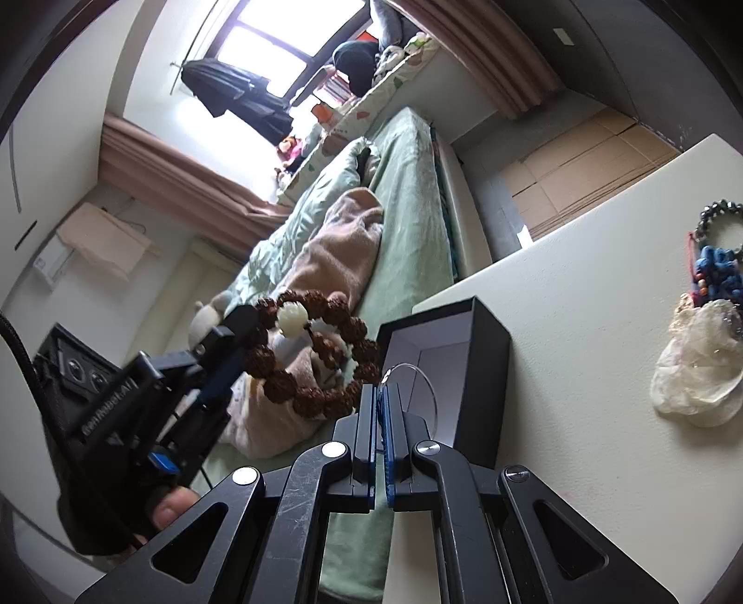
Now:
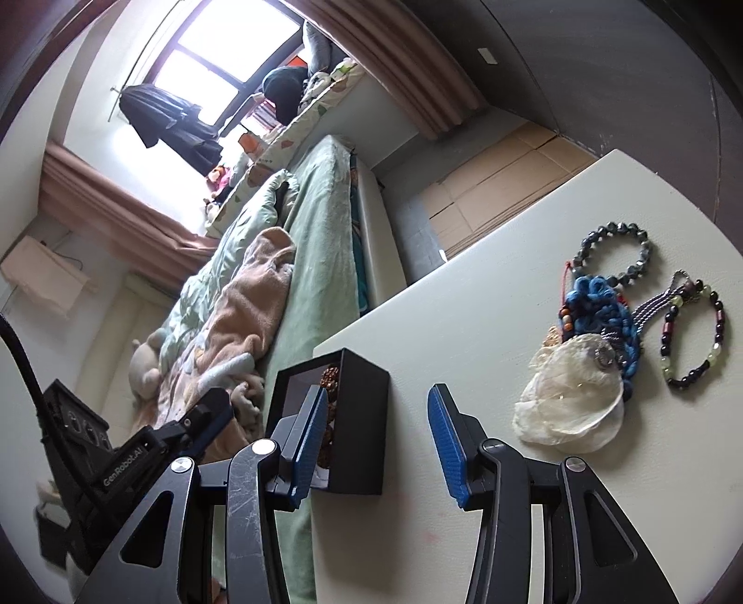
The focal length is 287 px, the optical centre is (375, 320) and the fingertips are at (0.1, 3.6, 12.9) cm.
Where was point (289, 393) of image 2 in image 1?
[390, 351]
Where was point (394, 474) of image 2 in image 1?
[512, 444]
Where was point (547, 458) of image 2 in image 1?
[679, 431]
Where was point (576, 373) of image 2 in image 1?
[714, 338]
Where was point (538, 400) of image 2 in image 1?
[679, 365]
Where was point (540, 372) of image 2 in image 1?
[679, 337]
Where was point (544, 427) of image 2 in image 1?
[684, 394]
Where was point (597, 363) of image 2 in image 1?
[730, 329]
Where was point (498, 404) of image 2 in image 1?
[633, 371]
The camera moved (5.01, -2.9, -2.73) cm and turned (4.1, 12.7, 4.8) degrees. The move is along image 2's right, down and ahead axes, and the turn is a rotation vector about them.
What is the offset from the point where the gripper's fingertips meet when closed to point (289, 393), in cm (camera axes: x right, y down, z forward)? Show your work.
Match in image 1: (390, 351)
Lens distortion: too large to triangulate
Estimated depth ≈ 28.6 cm
Right of the camera ≈ -9.1 cm
Down from the camera ≈ 7.7 cm
Offset = (right, down, depth) − fingertips = (-9.1, 7.7, 28.6) − (0.1, 3.6, 12.9) = (-9.2, 4.1, 15.7) cm
Would the fingertips close on that exact spot? no
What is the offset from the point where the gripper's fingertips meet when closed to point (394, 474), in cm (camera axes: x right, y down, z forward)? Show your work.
Match in image 1: (512, 444)
Lens distortion: too large to triangulate
Estimated depth ≈ 20.9 cm
Right of the camera ≈ 1.5 cm
Down from the camera ≈ 12.5 cm
Offset = (right, down, depth) − fingertips = (1.5, 12.5, 20.9) − (0.1, 3.6, 12.9) = (1.4, 8.9, 8.0) cm
Would the fingertips close on that exact spot? no
